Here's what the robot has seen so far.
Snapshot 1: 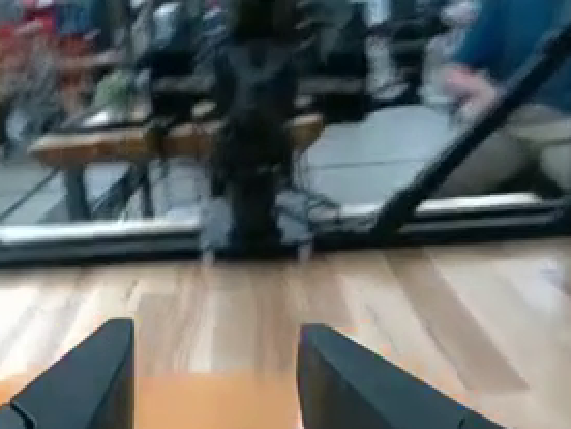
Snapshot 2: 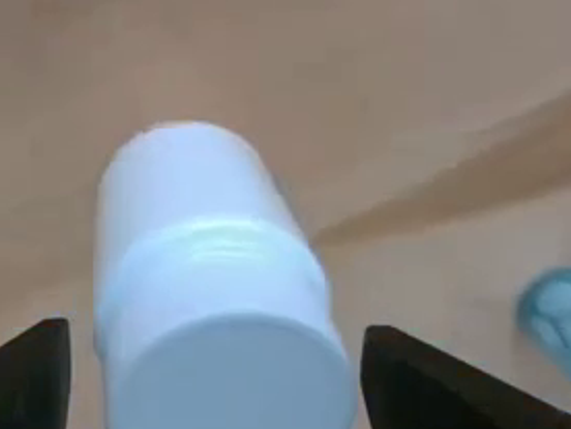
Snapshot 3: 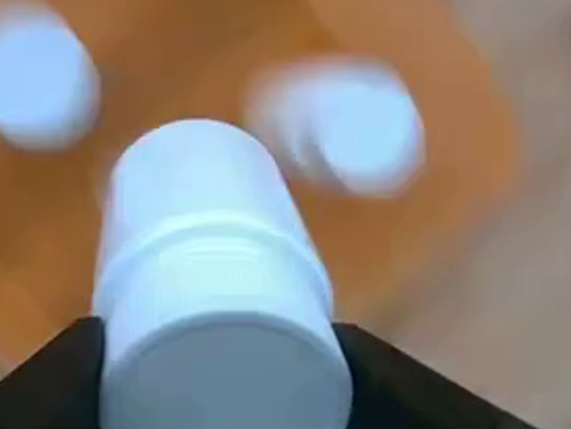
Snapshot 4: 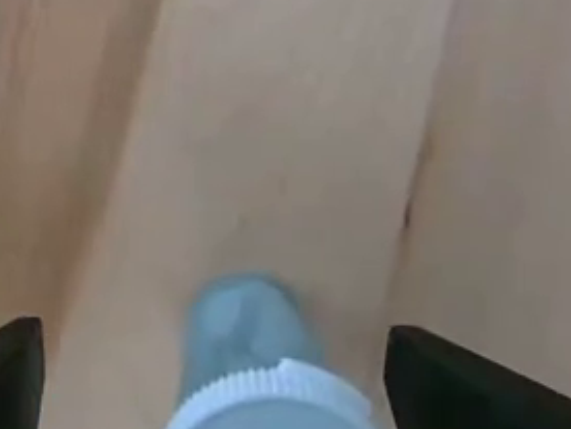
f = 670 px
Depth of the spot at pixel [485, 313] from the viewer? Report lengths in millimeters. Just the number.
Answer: 145
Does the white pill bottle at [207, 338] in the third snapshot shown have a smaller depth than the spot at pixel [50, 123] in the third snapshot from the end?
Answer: Yep.
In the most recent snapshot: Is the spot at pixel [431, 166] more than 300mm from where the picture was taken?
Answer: Nope.
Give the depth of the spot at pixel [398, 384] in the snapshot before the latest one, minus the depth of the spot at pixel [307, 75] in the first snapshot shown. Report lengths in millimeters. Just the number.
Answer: -520
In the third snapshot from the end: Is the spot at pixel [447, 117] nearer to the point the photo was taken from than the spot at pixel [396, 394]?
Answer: Nope.
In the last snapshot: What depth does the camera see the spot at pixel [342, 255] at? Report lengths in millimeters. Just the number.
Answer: 140
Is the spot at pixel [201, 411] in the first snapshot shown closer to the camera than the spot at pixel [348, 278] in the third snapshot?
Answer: Nope.
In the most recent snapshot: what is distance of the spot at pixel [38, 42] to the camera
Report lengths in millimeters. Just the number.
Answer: 127
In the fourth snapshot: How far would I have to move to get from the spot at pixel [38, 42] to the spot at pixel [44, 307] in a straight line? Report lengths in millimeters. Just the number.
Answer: 54
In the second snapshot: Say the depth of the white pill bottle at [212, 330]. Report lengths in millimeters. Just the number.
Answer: 92
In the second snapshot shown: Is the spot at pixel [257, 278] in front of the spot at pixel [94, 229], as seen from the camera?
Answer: Yep.
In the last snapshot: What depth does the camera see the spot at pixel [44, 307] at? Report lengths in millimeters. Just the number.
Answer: 134
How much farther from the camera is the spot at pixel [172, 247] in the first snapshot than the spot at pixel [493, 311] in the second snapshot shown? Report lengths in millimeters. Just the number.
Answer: 586
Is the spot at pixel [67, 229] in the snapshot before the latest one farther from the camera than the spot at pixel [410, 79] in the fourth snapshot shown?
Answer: Yep.
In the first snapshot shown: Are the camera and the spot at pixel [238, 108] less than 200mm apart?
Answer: Nope.
